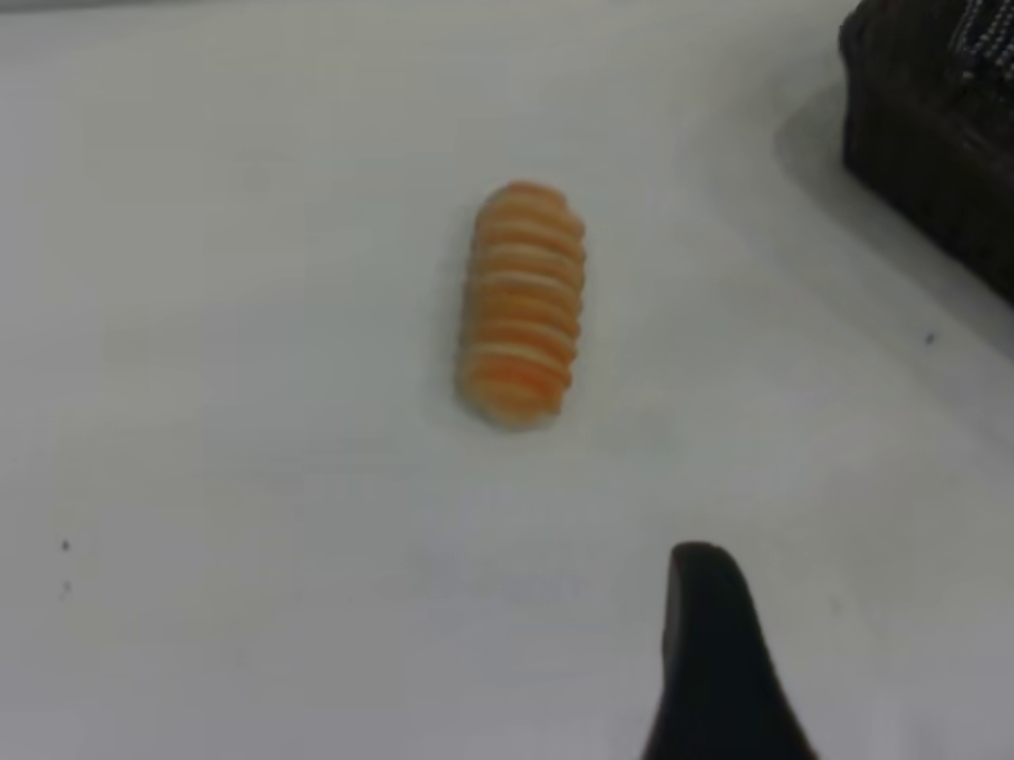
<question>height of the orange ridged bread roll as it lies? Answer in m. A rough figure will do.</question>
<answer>0.04</answer>
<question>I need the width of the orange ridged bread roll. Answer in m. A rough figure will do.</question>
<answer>0.06</answer>
